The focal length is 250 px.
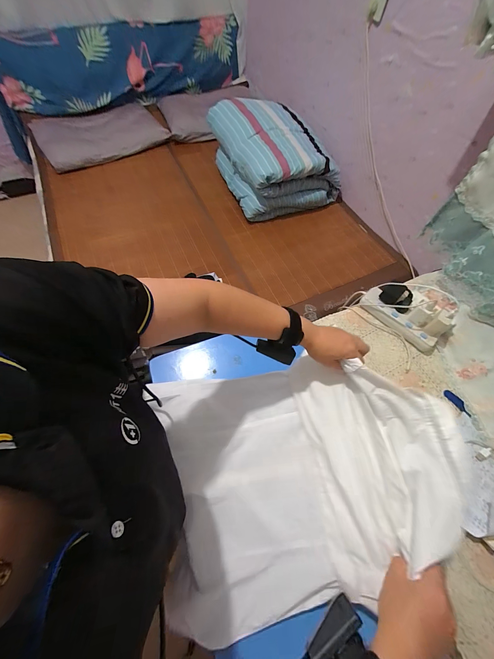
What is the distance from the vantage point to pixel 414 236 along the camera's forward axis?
1112 millimetres

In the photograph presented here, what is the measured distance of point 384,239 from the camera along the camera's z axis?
1242 mm

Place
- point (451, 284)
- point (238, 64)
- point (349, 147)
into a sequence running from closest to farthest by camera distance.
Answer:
point (451, 284)
point (349, 147)
point (238, 64)

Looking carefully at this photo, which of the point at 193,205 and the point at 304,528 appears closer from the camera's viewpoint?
the point at 304,528

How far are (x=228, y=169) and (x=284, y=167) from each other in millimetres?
387

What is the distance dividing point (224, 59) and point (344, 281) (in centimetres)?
178.6

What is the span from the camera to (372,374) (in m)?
0.406

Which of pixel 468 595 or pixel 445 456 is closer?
pixel 445 456

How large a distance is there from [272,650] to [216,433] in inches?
13.14

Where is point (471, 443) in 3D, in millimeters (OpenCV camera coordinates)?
(503, 256, 550)

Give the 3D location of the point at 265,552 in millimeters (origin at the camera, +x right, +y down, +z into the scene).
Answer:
(32, 386, 425)

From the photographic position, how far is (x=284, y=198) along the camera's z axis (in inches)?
49.37

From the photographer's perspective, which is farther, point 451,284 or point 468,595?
point 451,284

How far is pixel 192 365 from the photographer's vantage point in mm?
595

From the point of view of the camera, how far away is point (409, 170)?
41.56 inches

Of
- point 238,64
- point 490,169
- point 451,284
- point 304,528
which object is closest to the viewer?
point 304,528

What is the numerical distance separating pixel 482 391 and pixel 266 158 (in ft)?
3.926

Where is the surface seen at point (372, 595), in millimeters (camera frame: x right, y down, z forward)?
(183, 390, 360)

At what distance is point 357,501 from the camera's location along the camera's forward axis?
41.0 centimetres

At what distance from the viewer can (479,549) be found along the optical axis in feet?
1.565

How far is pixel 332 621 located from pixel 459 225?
33.98 inches

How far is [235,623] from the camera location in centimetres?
39.1

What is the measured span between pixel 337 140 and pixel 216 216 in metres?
0.774
